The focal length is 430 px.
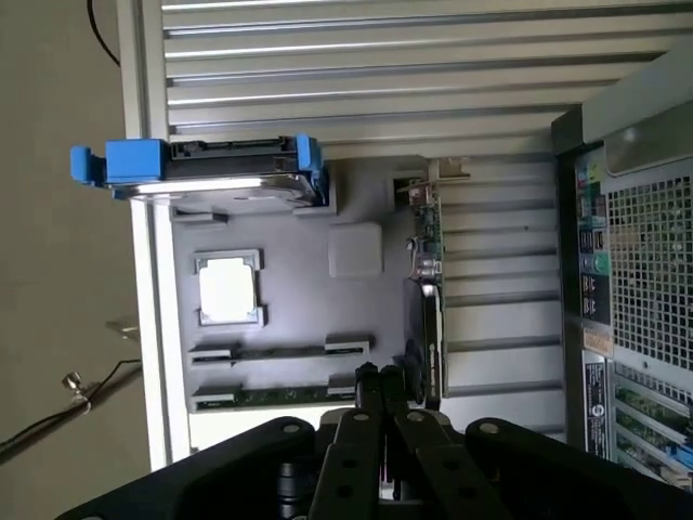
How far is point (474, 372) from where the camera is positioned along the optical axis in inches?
14.43

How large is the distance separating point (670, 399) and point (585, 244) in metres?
0.12

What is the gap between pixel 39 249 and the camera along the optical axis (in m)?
1.23

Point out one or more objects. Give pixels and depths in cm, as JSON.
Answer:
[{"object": "holder", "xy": [348, 347], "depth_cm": 33.7}, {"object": "blue caddy", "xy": [200, 167], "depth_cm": 20.6}, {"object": "square silver processor chip", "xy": [230, 290], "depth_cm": 34.1}, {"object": "ram", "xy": [272, 395], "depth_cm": 35.0}, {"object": "metal bracket", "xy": [448, 169], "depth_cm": 23.6}]

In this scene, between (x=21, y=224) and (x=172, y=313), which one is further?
(x=21, y=224)

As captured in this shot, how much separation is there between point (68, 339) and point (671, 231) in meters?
1.43

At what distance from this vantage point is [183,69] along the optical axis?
14.07 inches

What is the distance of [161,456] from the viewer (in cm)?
36.5

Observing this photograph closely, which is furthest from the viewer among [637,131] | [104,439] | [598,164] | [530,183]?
[104,439]

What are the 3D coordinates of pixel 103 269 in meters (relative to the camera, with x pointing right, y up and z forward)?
(-0.703, -0.013, 1.228)

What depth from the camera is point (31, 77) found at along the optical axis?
4.017 ft

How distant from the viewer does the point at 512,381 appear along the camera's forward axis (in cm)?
36.7

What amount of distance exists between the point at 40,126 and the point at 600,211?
1459 millimetres

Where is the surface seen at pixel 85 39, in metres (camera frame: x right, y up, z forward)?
(-0.753, 0.651, 1.217)

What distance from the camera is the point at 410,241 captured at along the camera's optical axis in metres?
0.32

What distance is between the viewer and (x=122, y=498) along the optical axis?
7.4 cm

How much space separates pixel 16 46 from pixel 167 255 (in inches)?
52.45

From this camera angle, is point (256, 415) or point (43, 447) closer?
point (256, 415)
